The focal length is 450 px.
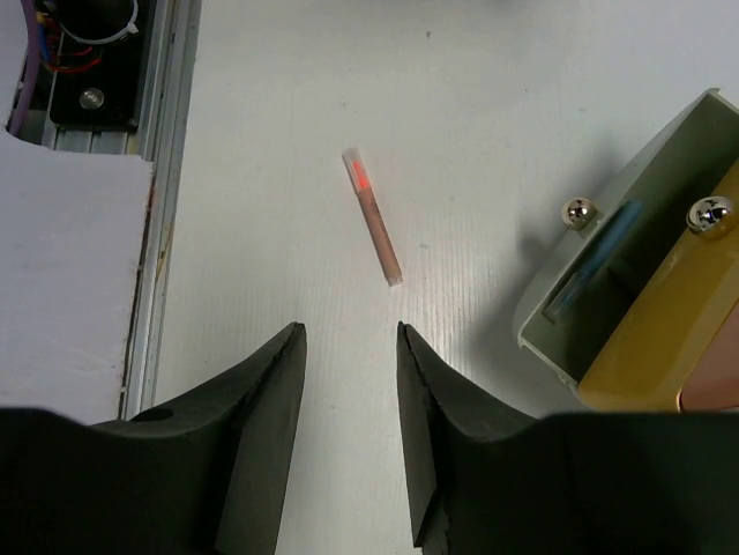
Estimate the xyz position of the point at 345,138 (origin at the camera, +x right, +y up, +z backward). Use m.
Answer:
(-0.021, 0.125, -0.386)

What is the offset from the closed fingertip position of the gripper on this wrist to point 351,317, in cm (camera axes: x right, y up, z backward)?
(-0.8, -0.9, -20.6)

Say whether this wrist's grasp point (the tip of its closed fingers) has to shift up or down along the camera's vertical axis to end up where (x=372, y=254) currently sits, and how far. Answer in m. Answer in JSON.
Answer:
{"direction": "up", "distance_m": 0.040}

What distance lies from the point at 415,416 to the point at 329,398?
0.829 feet

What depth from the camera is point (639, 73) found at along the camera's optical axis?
0.41m

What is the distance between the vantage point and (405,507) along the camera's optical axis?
0.33 m

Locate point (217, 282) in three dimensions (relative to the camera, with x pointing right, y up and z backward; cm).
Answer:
(-12.1, 0.1, -35.8)

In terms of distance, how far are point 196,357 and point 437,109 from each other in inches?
11.32

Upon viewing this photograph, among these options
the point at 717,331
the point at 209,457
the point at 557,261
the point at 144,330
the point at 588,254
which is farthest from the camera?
the point at 144,330

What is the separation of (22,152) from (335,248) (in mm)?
275

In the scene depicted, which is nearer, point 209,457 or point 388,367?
point 209,457

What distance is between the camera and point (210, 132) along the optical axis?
0.38 meters

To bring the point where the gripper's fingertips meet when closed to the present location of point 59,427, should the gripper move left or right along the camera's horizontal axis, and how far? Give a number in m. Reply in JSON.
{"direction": "left", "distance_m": 0.019}

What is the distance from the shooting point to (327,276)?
0.36 metres

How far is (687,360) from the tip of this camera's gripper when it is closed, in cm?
14.0

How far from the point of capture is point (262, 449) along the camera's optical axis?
0.296 ft

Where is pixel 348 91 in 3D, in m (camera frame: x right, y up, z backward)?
(-0.019, 0.169, -0.395)

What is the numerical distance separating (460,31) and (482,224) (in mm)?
186

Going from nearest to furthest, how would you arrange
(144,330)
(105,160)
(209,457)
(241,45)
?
1. (209,457)
2. (144,330)
3. (105,160)
4. (241,45)

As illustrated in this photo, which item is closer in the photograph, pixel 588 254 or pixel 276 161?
pixel 588 254

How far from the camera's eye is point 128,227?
0.36 metres

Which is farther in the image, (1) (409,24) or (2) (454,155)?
(1) (409,24)

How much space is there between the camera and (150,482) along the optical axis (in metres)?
0.05

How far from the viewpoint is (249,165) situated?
379 mm

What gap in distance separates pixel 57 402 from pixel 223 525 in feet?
1.12

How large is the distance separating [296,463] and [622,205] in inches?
12.14

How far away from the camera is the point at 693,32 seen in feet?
1.36
